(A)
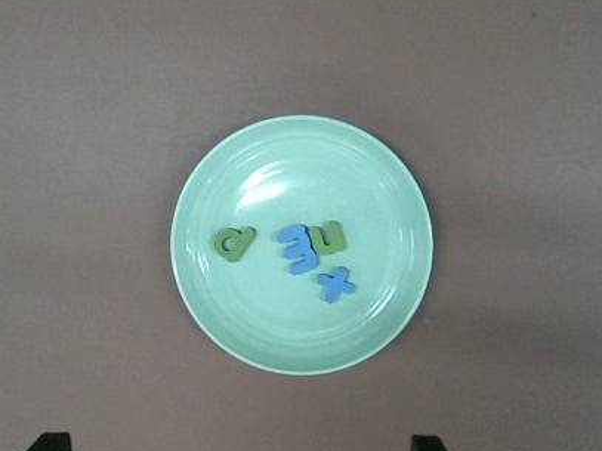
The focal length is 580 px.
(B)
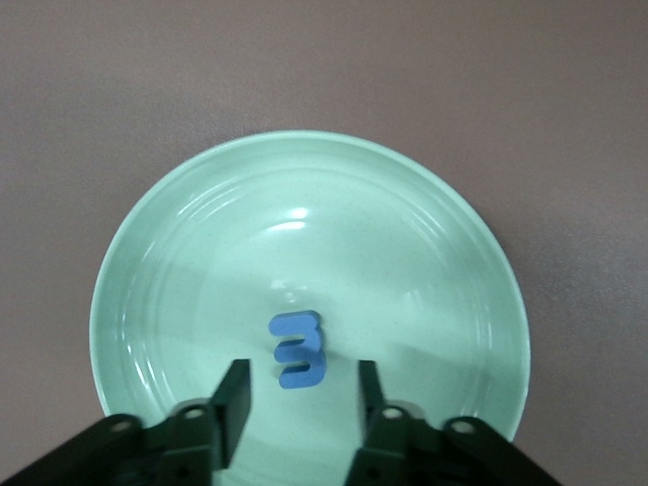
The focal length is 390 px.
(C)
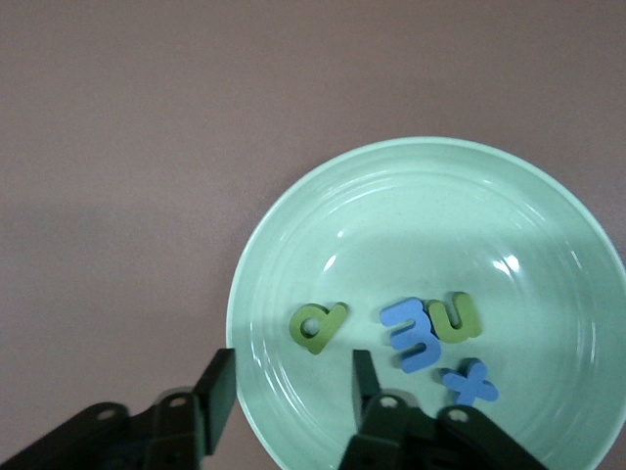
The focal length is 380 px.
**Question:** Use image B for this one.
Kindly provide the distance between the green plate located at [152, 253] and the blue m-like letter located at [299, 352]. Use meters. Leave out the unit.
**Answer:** 0.086

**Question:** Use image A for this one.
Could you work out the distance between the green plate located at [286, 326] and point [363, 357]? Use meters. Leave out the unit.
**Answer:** 0.068

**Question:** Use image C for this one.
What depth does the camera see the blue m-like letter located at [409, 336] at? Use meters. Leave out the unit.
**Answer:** 0.204

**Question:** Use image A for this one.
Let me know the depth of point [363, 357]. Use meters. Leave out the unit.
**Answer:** 0.442

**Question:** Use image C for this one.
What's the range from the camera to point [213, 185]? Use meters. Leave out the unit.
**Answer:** 0.230

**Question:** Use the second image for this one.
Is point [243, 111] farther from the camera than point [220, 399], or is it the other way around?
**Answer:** point [243, 111]

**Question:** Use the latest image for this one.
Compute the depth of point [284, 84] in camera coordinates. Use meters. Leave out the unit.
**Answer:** 0.224

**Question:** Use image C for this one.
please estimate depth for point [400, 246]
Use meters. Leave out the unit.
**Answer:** 0.211

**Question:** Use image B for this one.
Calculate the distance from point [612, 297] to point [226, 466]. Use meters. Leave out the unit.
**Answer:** 0.183

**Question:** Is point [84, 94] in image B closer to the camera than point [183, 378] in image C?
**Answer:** Yes

